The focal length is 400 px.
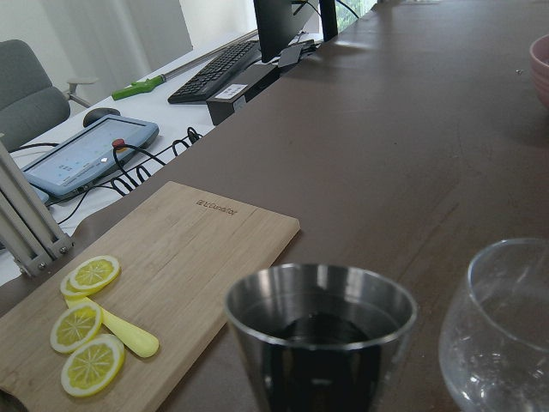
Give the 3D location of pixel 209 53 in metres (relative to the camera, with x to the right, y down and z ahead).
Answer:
(-0.236, -0.560, 1.444)

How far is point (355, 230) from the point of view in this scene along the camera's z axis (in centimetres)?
48.9

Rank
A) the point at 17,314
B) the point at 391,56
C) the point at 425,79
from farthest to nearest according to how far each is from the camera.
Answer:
the point at 391,56 > the point at 425,79 > the point at 17,314

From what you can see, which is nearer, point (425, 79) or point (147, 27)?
point (425, 79)

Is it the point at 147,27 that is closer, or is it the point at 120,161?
the point at 120,161

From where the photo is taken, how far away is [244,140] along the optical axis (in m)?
0.715

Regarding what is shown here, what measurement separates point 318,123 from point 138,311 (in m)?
0.448

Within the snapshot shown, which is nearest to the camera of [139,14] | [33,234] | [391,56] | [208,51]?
[33,234]

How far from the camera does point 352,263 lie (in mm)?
450

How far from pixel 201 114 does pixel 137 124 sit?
0.166 metres

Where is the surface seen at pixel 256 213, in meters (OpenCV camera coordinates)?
(-0.024, 0.007, 0.520)

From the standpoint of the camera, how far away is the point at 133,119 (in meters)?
1.048

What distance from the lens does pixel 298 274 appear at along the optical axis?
233mm

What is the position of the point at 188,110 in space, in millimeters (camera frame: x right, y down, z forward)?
(-242, -273, 1112)

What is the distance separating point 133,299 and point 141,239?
0.332 ft

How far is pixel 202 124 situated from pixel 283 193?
1.722 ft

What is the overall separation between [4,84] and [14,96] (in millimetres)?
63

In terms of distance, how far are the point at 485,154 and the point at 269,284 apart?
0.461m

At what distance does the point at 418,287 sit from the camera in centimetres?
40.9

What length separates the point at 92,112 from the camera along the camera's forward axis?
114.3 cm

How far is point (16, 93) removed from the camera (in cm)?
184.0

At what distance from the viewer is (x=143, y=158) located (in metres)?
0.927

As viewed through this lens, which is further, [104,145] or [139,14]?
[139,14]
